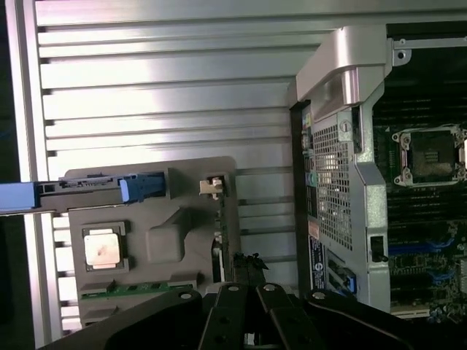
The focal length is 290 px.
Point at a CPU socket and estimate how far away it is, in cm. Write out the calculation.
Position in the image: (432, 151)
Opposite edges: (429, 127), (431, 185)
Size in the image = √((431 − 429)² + (185 − 127)²) = 58 px
Actual size ≈ 7.4 cm
Distance = focal length × actual size / size in the image = 290 × 7.4 / 58 = 37.0 cm
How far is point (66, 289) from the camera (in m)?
0.38
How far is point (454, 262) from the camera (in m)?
0.37
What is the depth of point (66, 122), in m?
0.37
